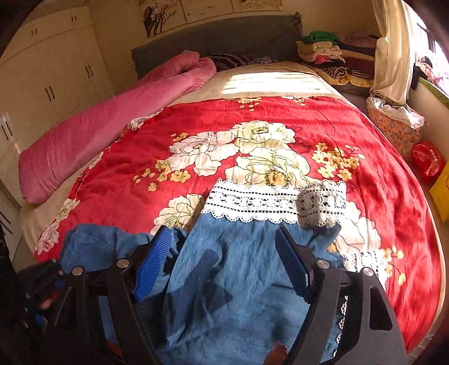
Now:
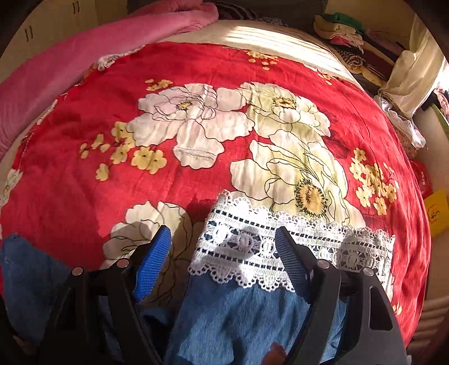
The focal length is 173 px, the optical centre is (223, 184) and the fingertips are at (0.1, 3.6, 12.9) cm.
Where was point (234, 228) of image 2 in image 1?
[224, 193]
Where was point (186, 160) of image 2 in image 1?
[201, 172]
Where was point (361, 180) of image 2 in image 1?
[324, 162]
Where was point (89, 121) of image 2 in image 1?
[138, 162]
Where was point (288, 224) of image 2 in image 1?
[256, 189]
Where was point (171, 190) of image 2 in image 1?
[193, 188]
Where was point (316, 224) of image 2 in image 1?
[276, 187]
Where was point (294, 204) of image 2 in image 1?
[264, 183]
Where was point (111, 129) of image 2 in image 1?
[155, 165]
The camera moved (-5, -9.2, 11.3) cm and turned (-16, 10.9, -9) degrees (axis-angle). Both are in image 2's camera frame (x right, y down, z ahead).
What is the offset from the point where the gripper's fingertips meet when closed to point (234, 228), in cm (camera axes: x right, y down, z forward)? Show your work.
Match in image 1: (224, 193)
Lens distortion: small
Corrected for the turn = (224, 193) rotated by (16, -10.9, 9) degrees = (193, 141)
Disparity in y = 141 - 228 = -87 px
Pixels from centre = 141 - 184 = -43 px
Depth = (focal length × move down - pixels from centre × move ahead) / disparity = (173 × (-9.2) - (-43) × 11.3) / (-87) = (-1591.6 - (-485.9)) / (-87) = -1105.7 / (-87) = 12.7 cm
Right of the camera = (x - centre x) × depth / focal length = (234 - 223) × 12.7 / 173 = 0.8 cm
Down from the camera = (y - centre y) × depth / focal length = (228 - 184) × 12.7 / 173 = 3.2 cm
Offset = (right, down, depth) - fingertips = (0.8, 3.2, 12.7) - (0.1, 3.6, 12.9) = (0.7, -0.4, -0.2) cm
Between the fingers? yes
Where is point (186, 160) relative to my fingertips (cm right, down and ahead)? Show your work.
Match in image 1: (201, 172)
Lens distortion: small
Corrected for the turn = (201, 172) rotated by (16, -10.9, 9) degrees = (170, 113)
Disparity in y = 113 - 160 = -47 px
Pixels from centre = 113 - 184 = -71 px
Depth = (focal length × move down - pixels from centre × move ahead) / disparity = (173 × (-9.2) - (-71) × 11.3) / (-47) = (-1591.6 - (-802.3)) / (-47) = -789.3 / (-47) = 16.8 cm
Right of the camera = (x - centre x) × depth / focal length = (186 - 223) × 16.8 / 173 = -3.6 cm
Down from the camera = (y - centre y) × depth / focal length = (160 - 184) × 16.8 / 173 = -2.3 cm
Offset = (right, down, depth) - fingertips = (-3.6, -2.3, 16.8) - (0.1, 3.6, 12.9) = (-3.7, -5.9, 3.9) cm
Between the fingers? no
